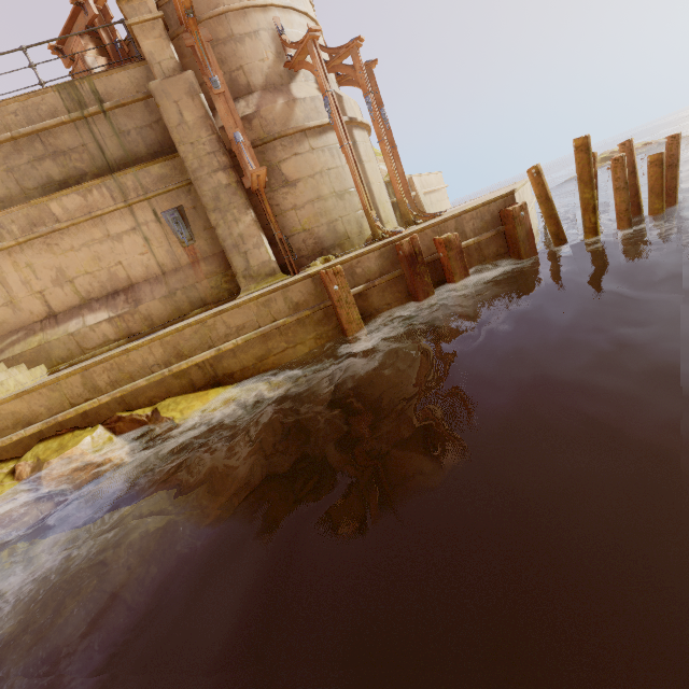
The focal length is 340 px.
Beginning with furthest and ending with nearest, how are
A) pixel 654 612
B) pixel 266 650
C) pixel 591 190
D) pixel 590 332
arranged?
1. pixel 591 190
2. pixel 590 332
3. pixel 266 650
4. pixel 654 612

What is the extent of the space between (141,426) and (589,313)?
8617 millimetres

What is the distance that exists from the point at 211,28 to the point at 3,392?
9.42 metres

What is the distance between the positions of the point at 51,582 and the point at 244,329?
14.7 ft

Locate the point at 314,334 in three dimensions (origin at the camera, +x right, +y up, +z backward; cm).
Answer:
(-63, 22, -732)

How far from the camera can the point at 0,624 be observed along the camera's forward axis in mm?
3430

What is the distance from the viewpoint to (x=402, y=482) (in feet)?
13.1

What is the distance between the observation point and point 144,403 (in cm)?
677

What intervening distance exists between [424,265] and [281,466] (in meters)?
4.76

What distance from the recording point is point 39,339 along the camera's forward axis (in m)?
8.30

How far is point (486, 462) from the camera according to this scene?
3801 millimetres

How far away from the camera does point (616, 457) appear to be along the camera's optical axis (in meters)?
3.25

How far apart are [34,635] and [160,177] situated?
348 inches

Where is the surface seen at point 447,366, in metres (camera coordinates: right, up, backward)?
(1.90, -0.41, -6.38)

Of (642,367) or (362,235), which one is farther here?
(362,235)

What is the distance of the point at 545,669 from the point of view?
2.07 meters

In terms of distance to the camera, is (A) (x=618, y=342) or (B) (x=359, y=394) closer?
(A) (x=618, y=342)

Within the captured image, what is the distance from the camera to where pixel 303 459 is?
5270mm

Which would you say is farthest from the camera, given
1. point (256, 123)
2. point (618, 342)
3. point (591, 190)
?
point (256, 123)

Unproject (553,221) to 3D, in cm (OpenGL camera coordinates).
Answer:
(472, 278, -777)

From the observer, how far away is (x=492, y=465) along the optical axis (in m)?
3.72

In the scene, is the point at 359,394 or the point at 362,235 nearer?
the point at 359,394

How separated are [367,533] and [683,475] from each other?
2.78 metres
